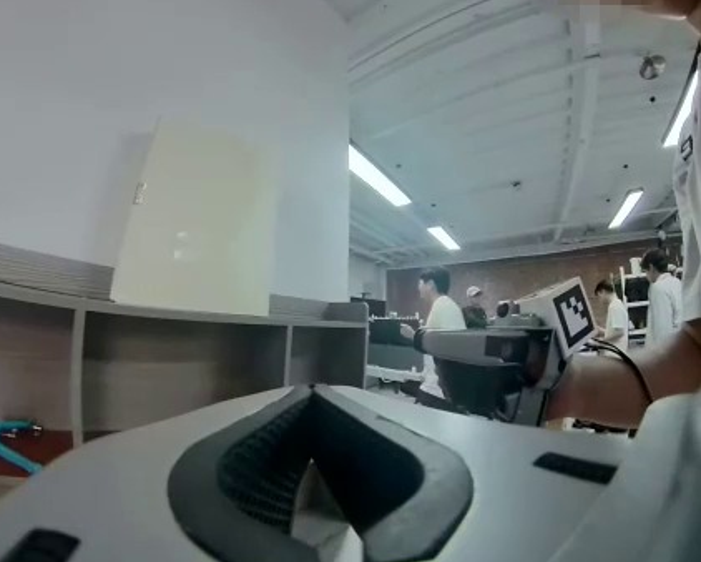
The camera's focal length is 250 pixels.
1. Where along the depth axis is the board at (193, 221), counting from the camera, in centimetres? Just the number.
34
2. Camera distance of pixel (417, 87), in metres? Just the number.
1.58
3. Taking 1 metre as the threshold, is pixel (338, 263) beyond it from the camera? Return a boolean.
false
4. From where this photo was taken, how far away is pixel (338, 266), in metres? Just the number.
0.78
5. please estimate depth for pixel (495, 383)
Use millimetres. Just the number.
249
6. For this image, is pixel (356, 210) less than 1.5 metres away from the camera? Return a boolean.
false
